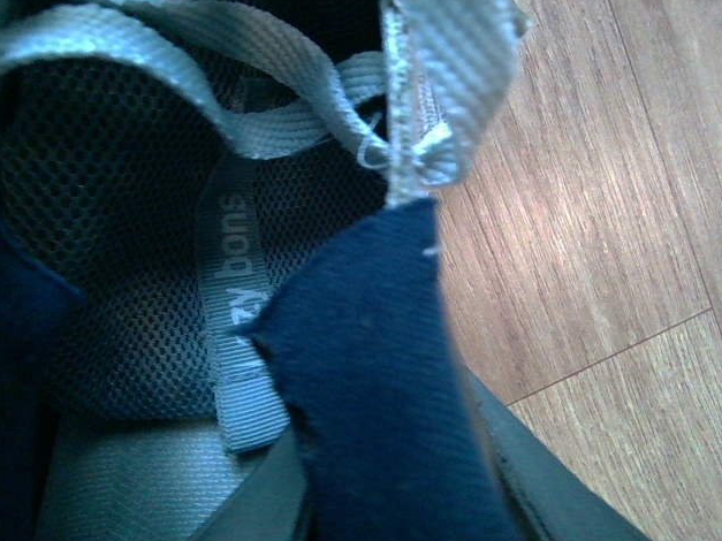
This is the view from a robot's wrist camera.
farther from lens, point (542, 89) or the navy collar at (377, 385) = point (542, 89)
nearer the camera, point (603, 239) or point (81, 105) = point (81, 105)
point (130, 473) depth value = 4.5in
depth of point (194, 218) = 4.8in
